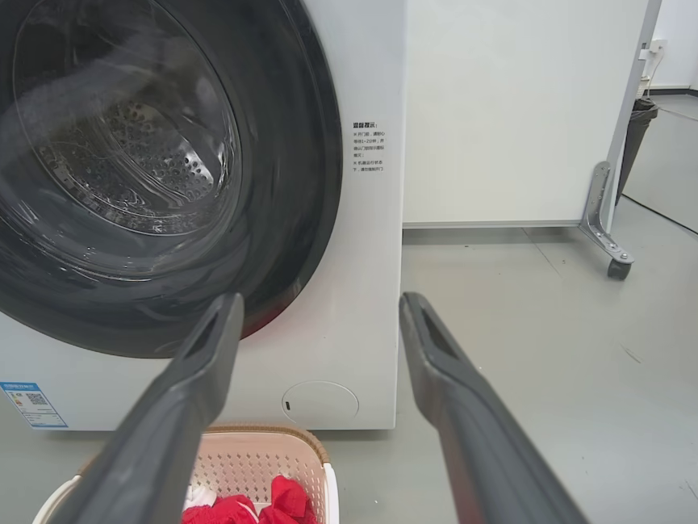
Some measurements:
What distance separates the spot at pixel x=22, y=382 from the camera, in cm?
55.0 cm
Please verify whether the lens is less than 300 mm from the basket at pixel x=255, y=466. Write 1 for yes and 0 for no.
0
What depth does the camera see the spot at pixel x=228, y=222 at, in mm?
428 mm
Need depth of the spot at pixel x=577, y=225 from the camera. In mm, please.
1081 mm
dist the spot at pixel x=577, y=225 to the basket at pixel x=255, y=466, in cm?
100.0 cm
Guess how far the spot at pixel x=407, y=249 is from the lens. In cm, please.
117.1 cm
